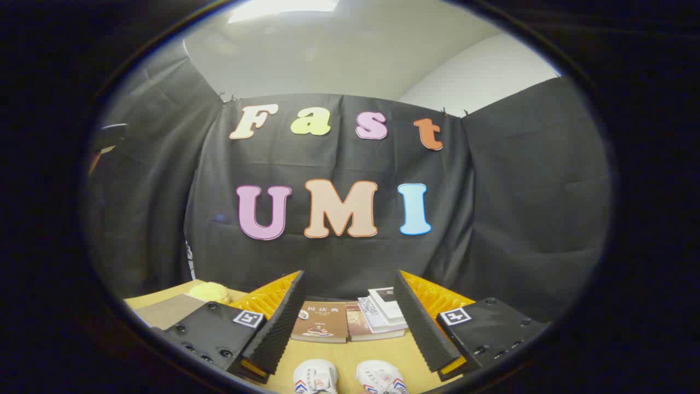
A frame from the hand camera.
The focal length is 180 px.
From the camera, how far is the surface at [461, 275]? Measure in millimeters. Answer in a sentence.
The distance from the camera to the surface at [461, 275] is 909 millimeters.

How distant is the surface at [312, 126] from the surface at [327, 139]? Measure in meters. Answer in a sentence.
A string stretched from the surface at [327, 139] to the surface at [312, 126] would measure 0.162 meters.

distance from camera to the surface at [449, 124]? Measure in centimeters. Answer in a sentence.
The surface at [449, 124] is at a depth of 114.9 centimeters.

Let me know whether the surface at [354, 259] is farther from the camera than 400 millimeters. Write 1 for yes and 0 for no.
1

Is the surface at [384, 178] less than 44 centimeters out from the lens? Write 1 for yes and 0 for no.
0

